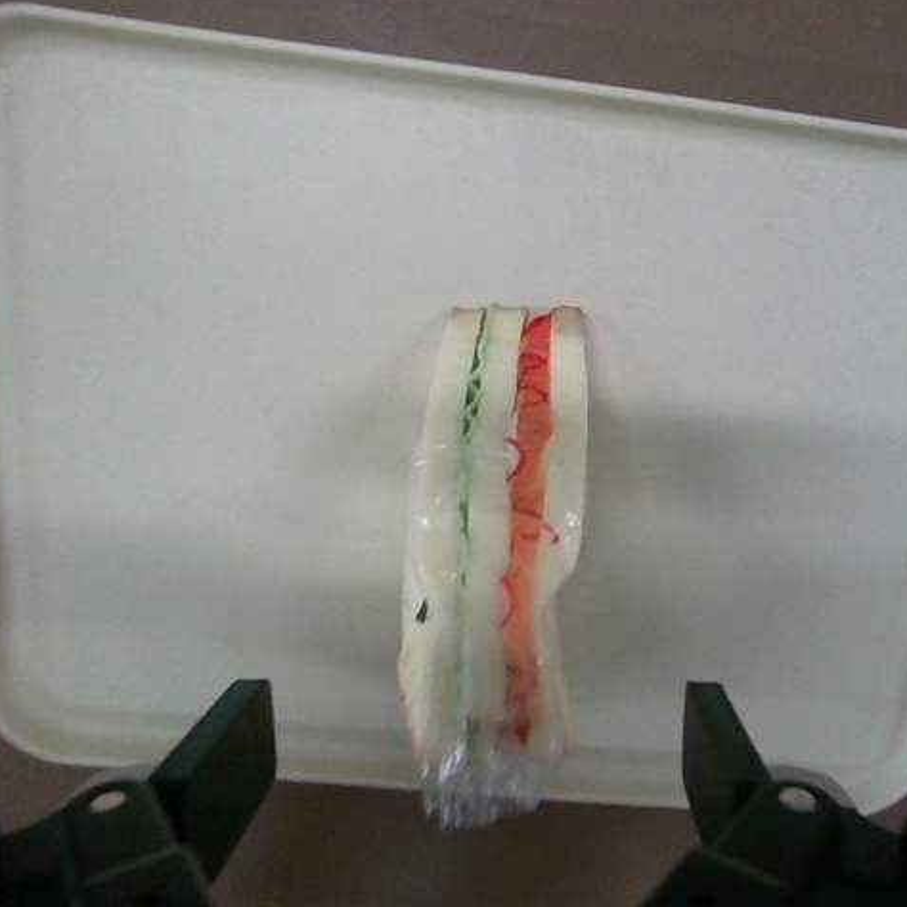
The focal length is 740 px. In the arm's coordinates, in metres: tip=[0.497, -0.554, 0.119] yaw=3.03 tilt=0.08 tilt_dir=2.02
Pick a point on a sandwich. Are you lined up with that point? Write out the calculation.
Sandwich: at (496, 544)
Where the gripper would land: (487, 610)
Error right in the image ≈ 0.003 m
Error up in the image ≈ 0.016 m
Image right, in the arm's axes = (cos(yaw), sin(yaw)) = (cos(3.03), sin(3.03)) = (-0.994, 0.111)
Image up, in the arm's axes = (-sin(yaw), cos(yaw)) = (-0.111, -0.994)
Move = error right × image right + error up × image up = 0.003 × (-0.994, 0.111) + 0.016 × (-0.111, -0.994) = (-0.005, -0.016) m
Goal = tip + move = (0.497, -0.554) + (-0.005, -0.016) = (0.492, -0.570) m
Length of the move = √((-0.005)² + (-0.016)²) = 0.017 m
Lined up (within 0.02 m)? 0.017 < 0.02, so yes
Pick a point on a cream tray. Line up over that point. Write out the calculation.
Cream tray: at (169, 372)
Where the gripper would land: (487, 610)
Error right in the image ≈ -0.109 m
Error up in the image ≈ 0.059 m
Image right, in the arm's axes = (cos(yaw), sin(yaw)) = (cos(3.03), sin(3.03)) = (-0.994, 0.111)
Image up, in the arm's axes = (-sin(yaw), cos(yaw)) = (-0.111, -0.994)
Move = error right × image right + error up × image up = -0.109 × (-0.994, 0.111) + 0.059 × (-0.111, -0.994) = (0.102, -0.071) m
Goal = tip + move = (0.497, -0.554) + (0.102, -0.071) = (0.599, -0.625) m
Length of the move = √(0.102² + (-0.071)²) = 0.124 m
Lined up already (within 0.02 m)? 0.124 ≥ 0.02, so no
